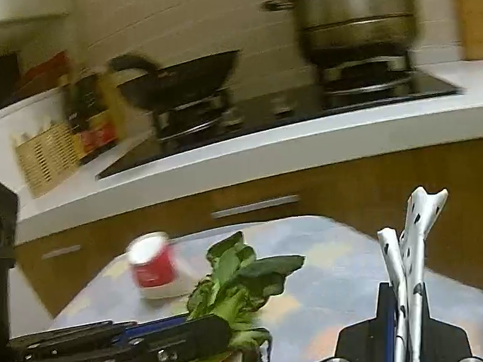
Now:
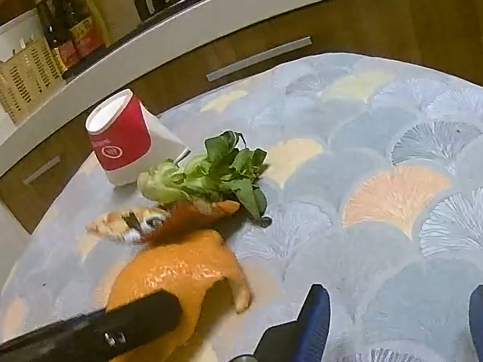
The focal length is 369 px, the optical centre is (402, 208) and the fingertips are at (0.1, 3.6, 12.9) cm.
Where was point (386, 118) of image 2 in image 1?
[342, 285]
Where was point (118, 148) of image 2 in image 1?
[151, 275]
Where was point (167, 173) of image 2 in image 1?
[189, 299]
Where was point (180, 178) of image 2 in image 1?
[200, 305]
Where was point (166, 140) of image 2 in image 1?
[187, 276]
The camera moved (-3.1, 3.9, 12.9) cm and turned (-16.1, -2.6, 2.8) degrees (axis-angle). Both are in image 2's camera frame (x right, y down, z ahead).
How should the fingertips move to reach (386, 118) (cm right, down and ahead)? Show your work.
Same point in image 1: (342, 285)
Lens distortion: too large to triangulate
Estimated depth ≈ 24.4 cm
Right of the camera ≈ -1.1 cm
Down from the camera ≈ -6.1 cm
Offset = (right, down, depth) - fingertips = (-1.1, -6.1, 24.4) - (0.1, 3.6, 12.9) = (-1.2, -9.7, 11.5) cm
Would the fingertips close on that exact spot? no
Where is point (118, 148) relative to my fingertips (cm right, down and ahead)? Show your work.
Same point in image 1: (151, 275)
Lens distortion: too large to triangulate
Estimated depth ≈ 23.1 cm
Right of the camera ≈ -23.1 cm
Down from the camera ≈ -4.9 cm
Offset = (right, down, depth) - fingertips = (-23.1, -4.9, 23.1) - (0.1, 3.6, 12.9) = (-23.2, -8.5, 10.2) cm
Would the fingertips close on that exact spot? no
